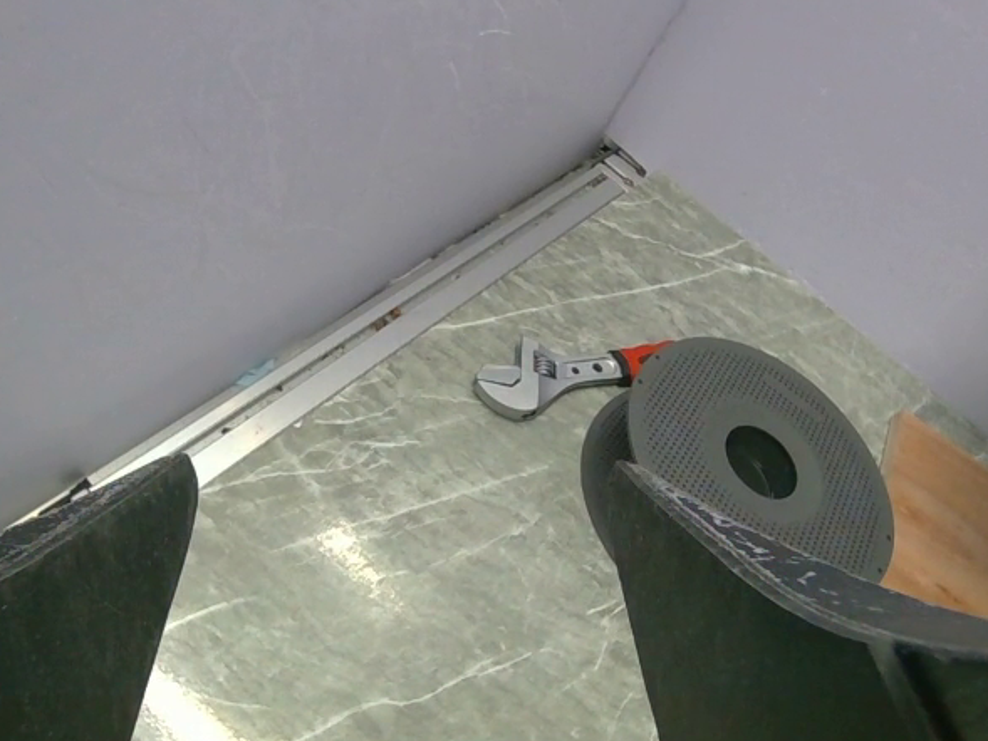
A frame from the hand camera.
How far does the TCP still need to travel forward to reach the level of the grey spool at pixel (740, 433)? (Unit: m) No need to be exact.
0.21

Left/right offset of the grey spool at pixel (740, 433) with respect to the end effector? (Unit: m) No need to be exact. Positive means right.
0.22

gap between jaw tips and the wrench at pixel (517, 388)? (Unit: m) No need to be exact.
0.37

